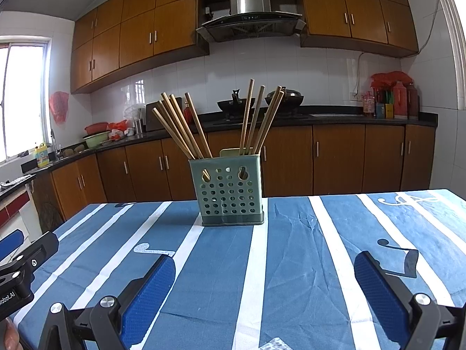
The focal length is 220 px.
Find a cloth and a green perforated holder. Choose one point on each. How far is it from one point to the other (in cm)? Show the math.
Cloth: at (266, 326), depth ≈ 21.3 cm
Green perforated holder: at (229, 198), depth ≈ 41.6 cm
Offset in the image plane ≈ 15.8 cm
Depth offset = 41.6 − 21.3 = 20.3 cm
Distance = √(offset in the image plane² + depth offset²) = √(15.8² + 20.3²) = 25.7 cm
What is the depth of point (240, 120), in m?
1.61
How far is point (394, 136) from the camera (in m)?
1.46
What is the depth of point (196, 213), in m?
0.50
